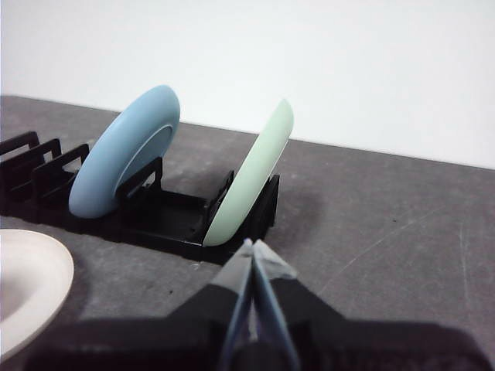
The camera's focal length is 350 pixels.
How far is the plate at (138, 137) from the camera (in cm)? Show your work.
Actual span ≈ 18.1 cm
Opposite edges: (71, 212), (175, 96)
Span in the image = sqrt((175 - 71)^2 + (212 - 96)^2) = 156 px
Distance from the camera = focal length * actual span / span in the image = 350 * 18.1 / 156 = 40.6 cm
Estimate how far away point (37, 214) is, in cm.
46.1
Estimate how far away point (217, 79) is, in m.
0.80
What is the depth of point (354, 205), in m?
0.56
